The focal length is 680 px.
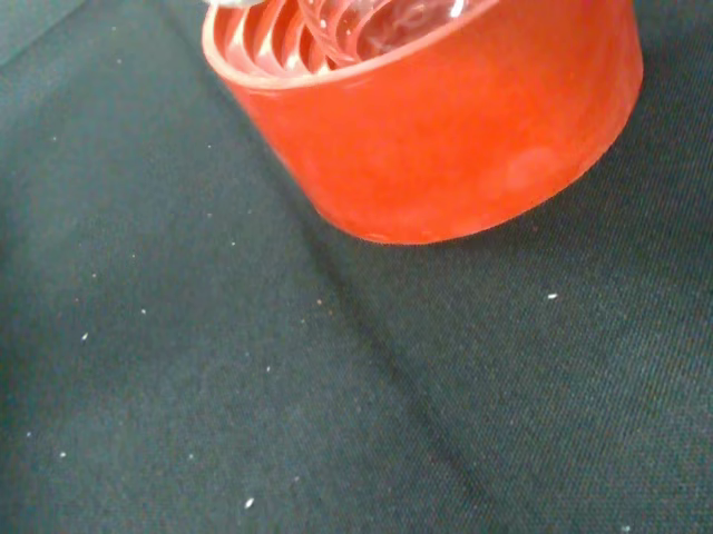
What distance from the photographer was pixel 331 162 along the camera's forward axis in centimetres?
14.6

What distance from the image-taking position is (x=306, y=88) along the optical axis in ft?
0.42

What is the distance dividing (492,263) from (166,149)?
0.454 ft

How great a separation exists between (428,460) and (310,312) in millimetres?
50

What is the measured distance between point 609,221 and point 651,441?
0.157 ft

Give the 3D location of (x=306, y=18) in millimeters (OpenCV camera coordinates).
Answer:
(-12, -58, 159)

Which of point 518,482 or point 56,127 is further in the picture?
point 56,127

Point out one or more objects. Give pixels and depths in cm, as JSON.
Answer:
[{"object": "stand", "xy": [447, 122], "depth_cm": 13.1}]

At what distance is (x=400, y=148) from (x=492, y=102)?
20mm

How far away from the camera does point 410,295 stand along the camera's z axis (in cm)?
15.2

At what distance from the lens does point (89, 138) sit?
0.882 feet

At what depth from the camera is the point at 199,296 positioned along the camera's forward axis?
0.18m

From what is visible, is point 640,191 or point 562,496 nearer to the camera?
point 562,496

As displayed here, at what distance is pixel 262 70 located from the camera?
6.12 inches

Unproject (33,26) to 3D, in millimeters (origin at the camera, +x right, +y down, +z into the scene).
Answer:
(-183, -136, 386)

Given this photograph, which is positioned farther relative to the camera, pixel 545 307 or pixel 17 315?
pixel 17 315

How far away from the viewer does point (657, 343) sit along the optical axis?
12.2 centimetres

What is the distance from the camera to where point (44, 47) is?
0.36 m
